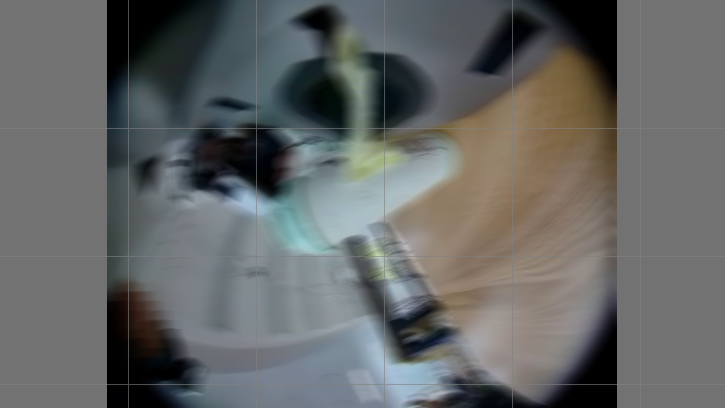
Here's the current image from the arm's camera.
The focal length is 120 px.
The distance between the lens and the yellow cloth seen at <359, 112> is 7.5 centimeters.
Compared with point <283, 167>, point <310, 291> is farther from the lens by 334.2 centimeters.
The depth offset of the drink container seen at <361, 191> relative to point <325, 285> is -421.0 centimeters.
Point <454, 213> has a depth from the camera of 14.7 centimeters.
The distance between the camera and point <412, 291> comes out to 484.8 centimeters.
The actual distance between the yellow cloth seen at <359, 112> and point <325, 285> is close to 568.8 centimeters.
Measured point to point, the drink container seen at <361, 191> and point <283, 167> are 10.3 centimeters apart.
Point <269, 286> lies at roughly 227.2 centimeters from the camera.
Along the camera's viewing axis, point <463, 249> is 14.9 centimeters out.
